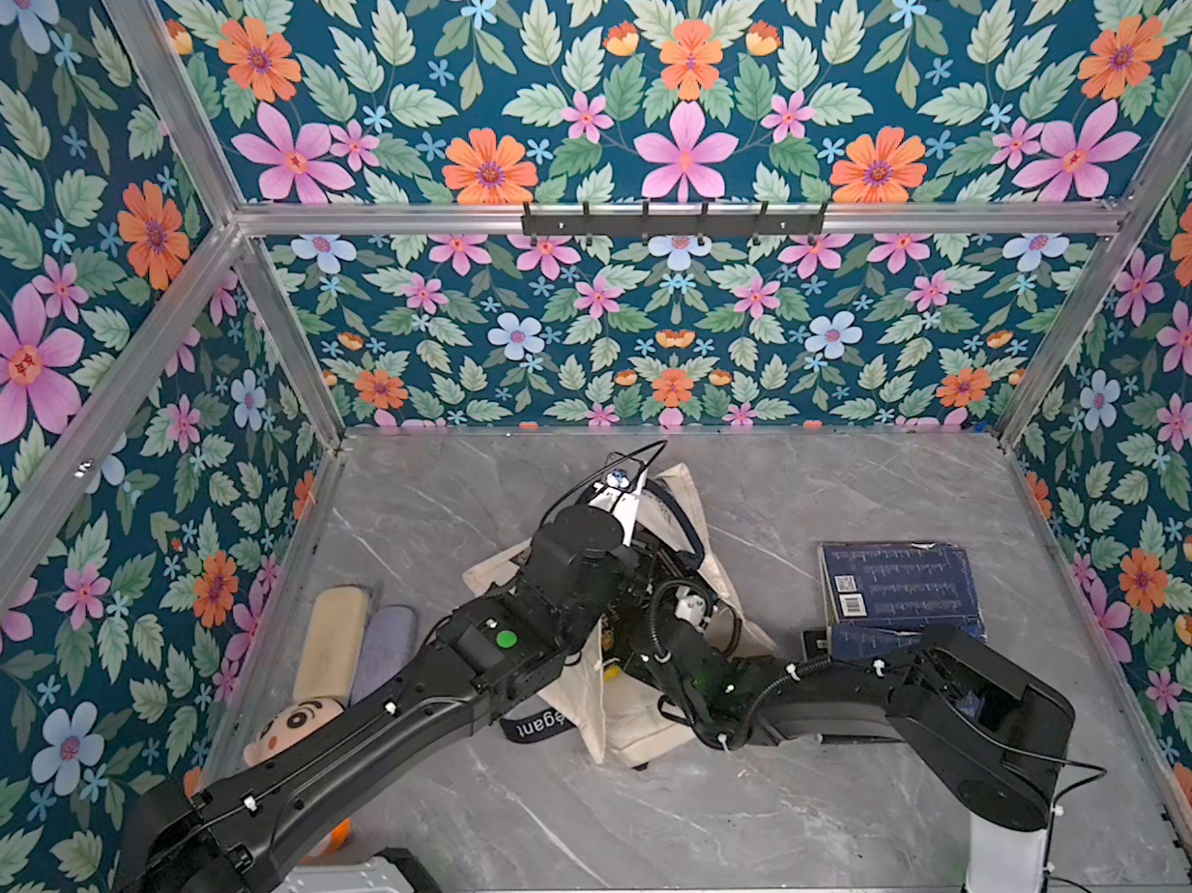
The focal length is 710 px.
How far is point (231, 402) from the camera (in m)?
0.989
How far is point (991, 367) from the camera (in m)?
1.169
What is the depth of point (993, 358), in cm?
115.8
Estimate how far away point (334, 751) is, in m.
0.451
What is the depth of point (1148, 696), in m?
0.955
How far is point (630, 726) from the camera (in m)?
0.885
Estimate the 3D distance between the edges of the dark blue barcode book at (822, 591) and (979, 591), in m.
0.219
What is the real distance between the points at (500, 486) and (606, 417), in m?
0.227
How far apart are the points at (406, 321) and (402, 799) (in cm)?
68.2
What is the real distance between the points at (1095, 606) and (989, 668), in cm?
68.2
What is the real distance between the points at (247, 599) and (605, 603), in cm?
67.3
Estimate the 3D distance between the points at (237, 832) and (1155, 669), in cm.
106.7
